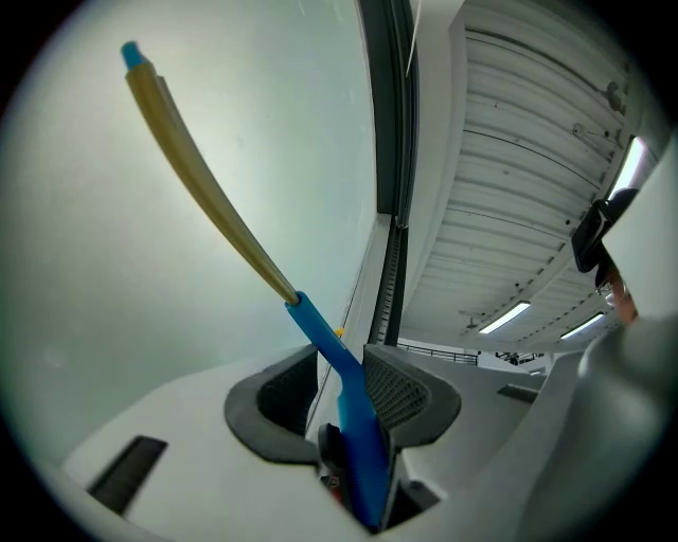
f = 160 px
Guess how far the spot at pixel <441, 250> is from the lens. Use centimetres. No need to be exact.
~169 cm
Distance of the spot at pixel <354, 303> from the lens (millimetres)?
~339 mm
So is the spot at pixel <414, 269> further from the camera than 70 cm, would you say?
yep
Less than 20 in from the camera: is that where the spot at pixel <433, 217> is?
nope
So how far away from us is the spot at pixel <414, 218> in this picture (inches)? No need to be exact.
~49 in
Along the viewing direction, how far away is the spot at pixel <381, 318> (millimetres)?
~327 mm
